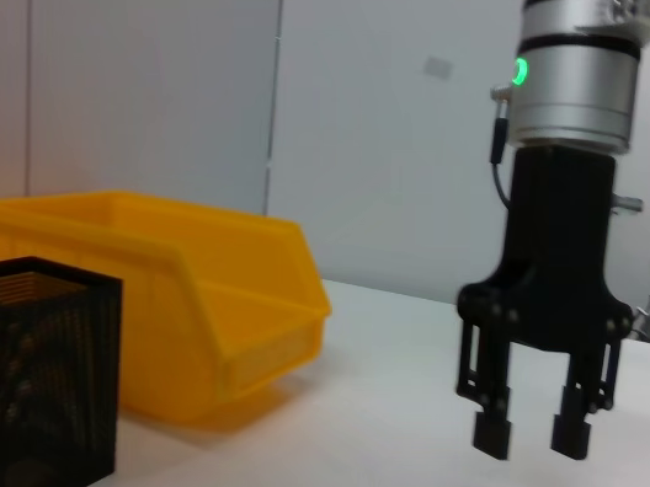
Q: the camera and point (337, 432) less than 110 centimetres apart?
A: Yes
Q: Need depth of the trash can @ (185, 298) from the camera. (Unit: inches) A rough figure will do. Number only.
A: 18
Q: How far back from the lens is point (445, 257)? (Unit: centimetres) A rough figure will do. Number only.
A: 89
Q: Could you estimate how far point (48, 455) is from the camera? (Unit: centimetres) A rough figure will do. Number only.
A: 37
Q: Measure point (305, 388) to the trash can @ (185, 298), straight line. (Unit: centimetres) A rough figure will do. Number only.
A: 16
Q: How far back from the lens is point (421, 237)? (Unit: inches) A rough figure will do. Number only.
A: 35
